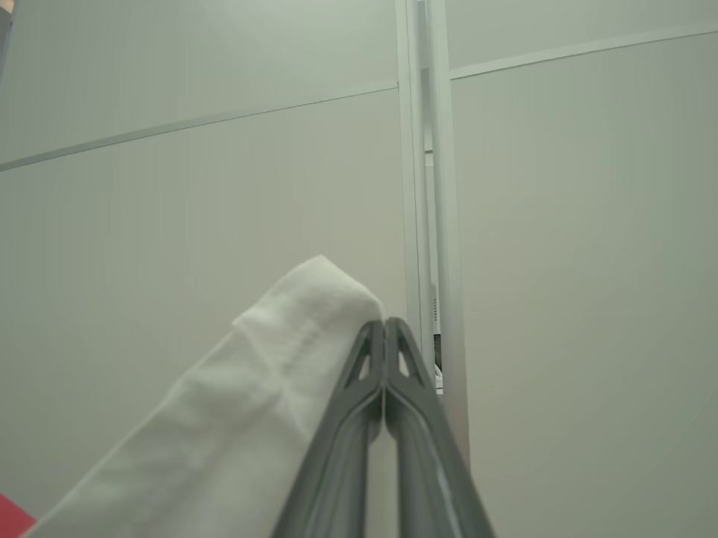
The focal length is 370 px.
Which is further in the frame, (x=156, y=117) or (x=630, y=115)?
(x=156, y=117)

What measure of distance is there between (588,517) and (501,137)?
0.51m

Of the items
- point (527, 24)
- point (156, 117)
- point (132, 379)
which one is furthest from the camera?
point (156, 117)

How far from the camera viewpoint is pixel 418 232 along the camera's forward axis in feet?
1.75

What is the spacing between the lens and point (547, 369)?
0.45 meters

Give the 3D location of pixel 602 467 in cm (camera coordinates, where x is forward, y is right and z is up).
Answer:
(40.8, 29.5, -24.0)

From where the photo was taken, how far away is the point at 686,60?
45.3 cm

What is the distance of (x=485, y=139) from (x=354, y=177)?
198mm

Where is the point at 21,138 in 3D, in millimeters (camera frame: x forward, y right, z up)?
(838, -731, 282)

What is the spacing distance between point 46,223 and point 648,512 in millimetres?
1111

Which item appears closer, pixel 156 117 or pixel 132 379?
pixel 132 379

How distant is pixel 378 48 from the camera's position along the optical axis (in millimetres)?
597

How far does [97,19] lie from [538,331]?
1.02 meters

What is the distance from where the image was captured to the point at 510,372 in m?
0.47

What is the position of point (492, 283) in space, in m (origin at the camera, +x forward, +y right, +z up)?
(0.489, 0.180, -0.020)

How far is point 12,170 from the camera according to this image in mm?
826

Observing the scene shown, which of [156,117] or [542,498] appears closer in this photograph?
[542,498]

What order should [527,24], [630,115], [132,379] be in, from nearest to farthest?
1. [630,115]
2. [527,24]
3. [132,379]

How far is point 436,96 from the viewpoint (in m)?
0.55

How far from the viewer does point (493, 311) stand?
0.48 metres

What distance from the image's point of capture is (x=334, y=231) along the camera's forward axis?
1.898 ft

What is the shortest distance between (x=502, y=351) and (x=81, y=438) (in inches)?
29.06

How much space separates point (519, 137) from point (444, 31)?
208 millimetres
